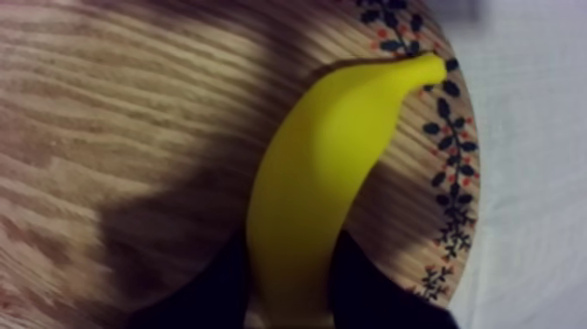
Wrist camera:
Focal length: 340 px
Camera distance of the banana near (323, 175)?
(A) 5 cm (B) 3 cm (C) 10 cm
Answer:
(C)
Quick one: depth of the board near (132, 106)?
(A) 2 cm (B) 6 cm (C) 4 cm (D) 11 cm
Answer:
(D)
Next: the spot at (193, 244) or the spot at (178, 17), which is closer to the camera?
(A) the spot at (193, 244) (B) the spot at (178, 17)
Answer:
(B)
